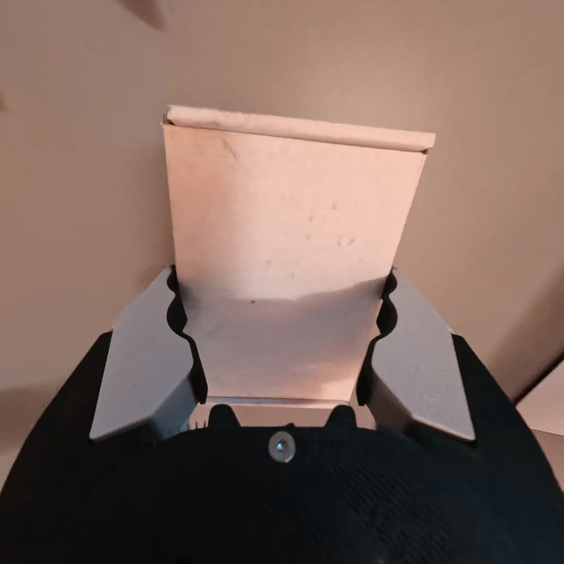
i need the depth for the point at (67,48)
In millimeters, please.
119
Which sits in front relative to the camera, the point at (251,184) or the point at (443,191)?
point at (251,184)
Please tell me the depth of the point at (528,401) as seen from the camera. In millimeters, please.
235
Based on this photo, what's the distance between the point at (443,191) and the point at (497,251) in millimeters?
66
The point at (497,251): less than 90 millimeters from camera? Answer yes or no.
No.
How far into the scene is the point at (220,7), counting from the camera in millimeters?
115
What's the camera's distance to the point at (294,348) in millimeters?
136
